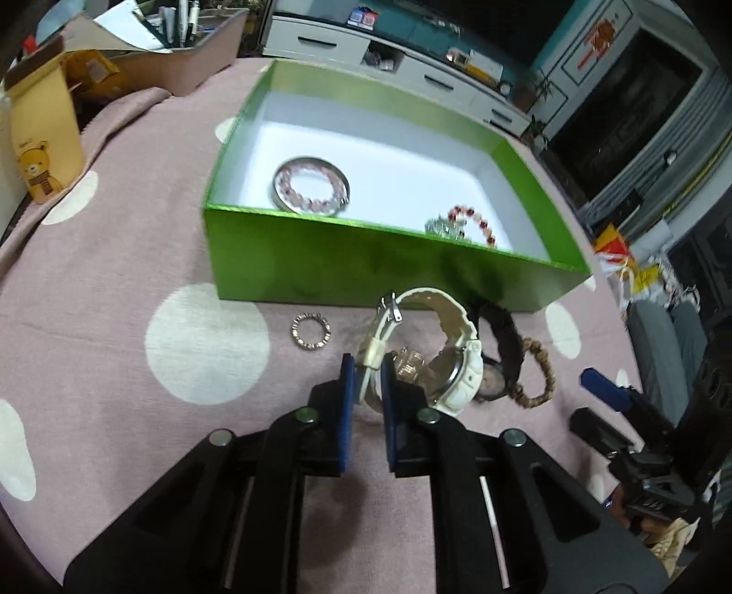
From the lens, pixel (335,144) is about 253 millimeters away.
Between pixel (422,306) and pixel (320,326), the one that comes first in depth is pixel (320,326).
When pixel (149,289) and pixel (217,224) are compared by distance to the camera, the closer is pixel (217,224).
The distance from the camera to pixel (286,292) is 146 millimeters.
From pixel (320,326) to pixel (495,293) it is 121 millimeters.
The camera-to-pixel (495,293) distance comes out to 184 millimeters.
